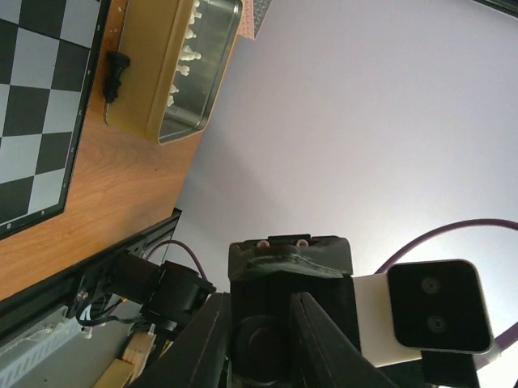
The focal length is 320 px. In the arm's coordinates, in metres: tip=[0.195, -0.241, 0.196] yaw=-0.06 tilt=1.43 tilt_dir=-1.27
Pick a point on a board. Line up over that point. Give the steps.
Board: pixel (51, 40)
Going straight down, the gripper lands at: (260, 310)
Offset right in the image ≈ 0.071 m (as if seen from straight overhead; perspective puts the point's pixel left of the landing spot)
Offset up in the image ≈ -0.103 m (as if seen from straight overhead; perspective puts the point's pixel above the landing spot)
Image right, in the arm's axes = (cos(yaw), sin(yaw)) = (cos(-0.06), sin(-0.06)) = (0.998, -0.060)
Image up, in the arm's axes = (-sin(yaw), cos(yaw)) = (0.060, 0.998)
Move = offset right * image right + offset up * image up = 0.071 * (0.998, -0.060) + (-0.103) * (0.060, 0.998) = (0.065, -0.107) m
Goal = tip + move = (0.195, -0.241) + (0.065, -0.107) = (0.260, -0.348) m
Distance to move = sqrt(0.065^2 + (-0.107)^2) = 0.125 m
Already lined up (within 0.02 m)? 0.125 >= 0.02, so no
